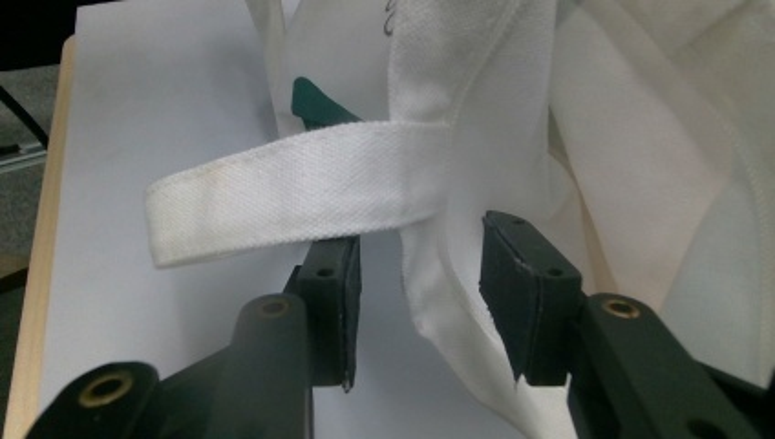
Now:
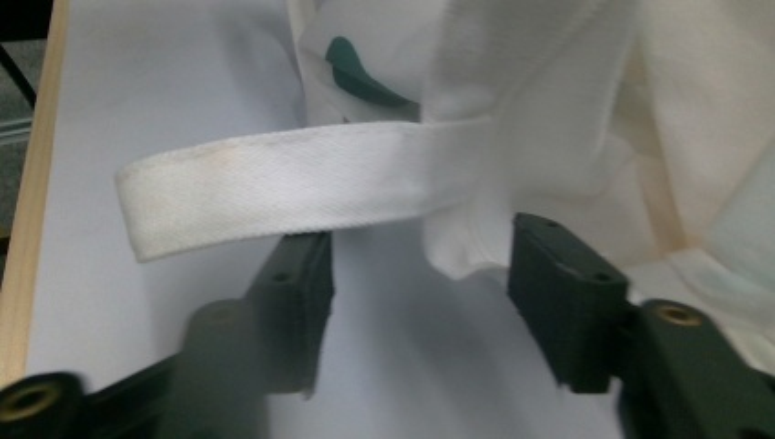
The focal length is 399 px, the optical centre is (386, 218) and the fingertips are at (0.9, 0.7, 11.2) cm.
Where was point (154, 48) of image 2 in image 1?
[148, 97]
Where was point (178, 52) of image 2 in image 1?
[169, 100]
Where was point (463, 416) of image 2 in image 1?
out of view
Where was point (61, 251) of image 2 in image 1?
[68, 295]
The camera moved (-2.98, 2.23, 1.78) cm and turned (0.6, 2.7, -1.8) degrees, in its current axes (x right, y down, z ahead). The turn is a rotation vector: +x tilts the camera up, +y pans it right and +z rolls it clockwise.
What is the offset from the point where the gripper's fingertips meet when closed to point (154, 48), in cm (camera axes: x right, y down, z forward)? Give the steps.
Match in image 1: (148, 97)
Lens distortion: small
Corrected for the turn = (148, 97) rotated by (-0.6, -2.7, 1.8) degrees = (127, 90)
Disparity in y = 90 - 48 = 42 px
Pixels from centre = 90 - 218 = -128 px
Depth = (focal length × move down - pixels from centre × move ahead) / disparity = (399 × 2.23 - (-128) × 1.78) / 42 = (889.77 - (-227.84)) / 42 = 1117.61 / 42 = 26.6 cm
Right of the camera ≈ -15.6 cm
Down from the camera ≈ -11.5 cm
Offset = (right, down, depth) - fingertips = (-15.6, -11.5, 26.6) - (0.9, 0.7, 11.2) = (-16.5, -12.2, 15.4) cm
Would the fingertips close on that exact spot? no
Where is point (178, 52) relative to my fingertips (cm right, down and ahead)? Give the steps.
Match in image 1: (169, 100)
Lens distortion: small
Corrected for the turn = (169, 100) rotated by (-0.6, -2.7, 1.8) degrees = (149, 94)
Disparity in y = 94 - 52 = 42 px
Pixels from centre = 94 - 218 = -124 px
Depth = (focal length × move down - pixels from centre × move ahead) / disparity = (399 × 2.23 - (-124) × 1.78) / 42 = (889.77 - (-220.72)) / 42 = 1110.49 / 42 = 26.4 cm
Right of the camera ≈ -13.9 cm
Down from the camera ≈ -11.2 cm
Offset = (right, down, depth) - fingertips = (-13.9, -11.2, 26.4) - (0.9, 0.7, 11.2) = (-14.8, -11.9, 15.2) cm
Would the fingertips close on that exact spot? no
